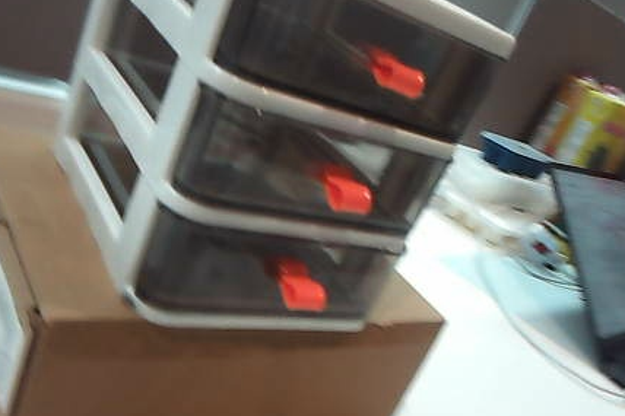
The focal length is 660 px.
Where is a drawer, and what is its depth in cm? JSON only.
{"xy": [247, 158], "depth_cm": 26.7}
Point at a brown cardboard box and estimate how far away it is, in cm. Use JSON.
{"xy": [85, 388], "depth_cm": 28.3}
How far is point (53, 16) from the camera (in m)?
0.647
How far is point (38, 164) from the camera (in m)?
0.360
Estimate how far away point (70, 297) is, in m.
0.273
